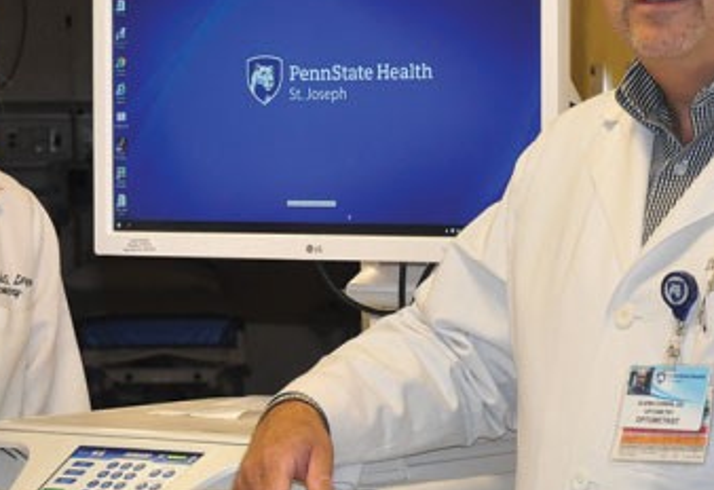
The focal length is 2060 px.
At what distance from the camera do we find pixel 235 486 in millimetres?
1934

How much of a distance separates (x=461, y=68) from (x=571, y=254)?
61 cm

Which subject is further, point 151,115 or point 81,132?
point 81,132

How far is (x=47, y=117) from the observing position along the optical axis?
6373mm

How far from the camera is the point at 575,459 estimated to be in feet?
6.01

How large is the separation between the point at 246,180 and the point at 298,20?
0.71 feet

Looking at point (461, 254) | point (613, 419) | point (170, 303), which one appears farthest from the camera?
point (170, 303)

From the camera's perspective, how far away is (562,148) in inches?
81.4

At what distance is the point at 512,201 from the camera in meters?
2.10

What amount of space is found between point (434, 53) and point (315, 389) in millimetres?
642

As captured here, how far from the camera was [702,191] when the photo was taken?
72.5 inches

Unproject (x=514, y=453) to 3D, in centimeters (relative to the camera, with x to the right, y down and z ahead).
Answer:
(17, 22, 222)

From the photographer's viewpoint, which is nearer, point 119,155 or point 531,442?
point 531,442

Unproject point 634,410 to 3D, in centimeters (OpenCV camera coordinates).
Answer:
(24, 14, 180)

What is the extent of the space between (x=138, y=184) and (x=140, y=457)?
689mm

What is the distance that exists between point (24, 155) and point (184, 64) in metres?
3.78

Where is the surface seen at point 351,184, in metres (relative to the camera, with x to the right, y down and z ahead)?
(-0.01, -0.08, 2.57)

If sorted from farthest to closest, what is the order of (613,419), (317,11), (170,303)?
(170,303) → (317,11) → (613,419)

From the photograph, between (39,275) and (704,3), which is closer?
(704,3)

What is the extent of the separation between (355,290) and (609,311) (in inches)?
33.9

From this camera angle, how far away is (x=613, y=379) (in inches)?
72.2

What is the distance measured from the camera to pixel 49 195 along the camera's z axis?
636cm

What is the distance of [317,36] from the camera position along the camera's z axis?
259 cm
